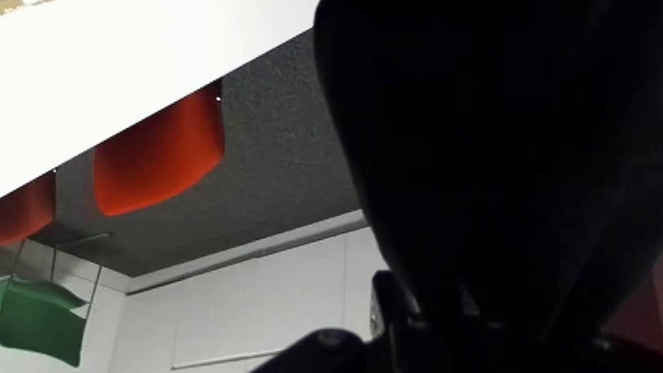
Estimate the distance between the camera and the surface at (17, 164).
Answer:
About 129 cm.
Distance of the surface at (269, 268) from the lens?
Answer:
About 316 cm.
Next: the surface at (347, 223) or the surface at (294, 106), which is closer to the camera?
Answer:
The surface at (294, 106).
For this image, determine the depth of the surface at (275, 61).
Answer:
About 209 cm.
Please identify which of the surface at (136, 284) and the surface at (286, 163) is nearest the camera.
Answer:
The surface at (286, 163).
